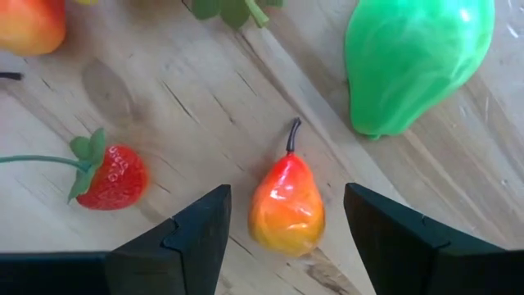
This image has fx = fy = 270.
how much do we shift the wrist sideways to center the fingers on the orange-red pear-shaped fruit at (286,214)
0.3 centimeters to the left
Is the green fruit at (419,40) positioned less than 20 centimeters from the arm's fingertips?
1. Yes
2. No
1. Yes
Estimate depth: the orange-red pear-shaped fruit at (286,214).
1. 14.0 centimeters
2. 9.4 centimeters
2. 9.4 centimeters
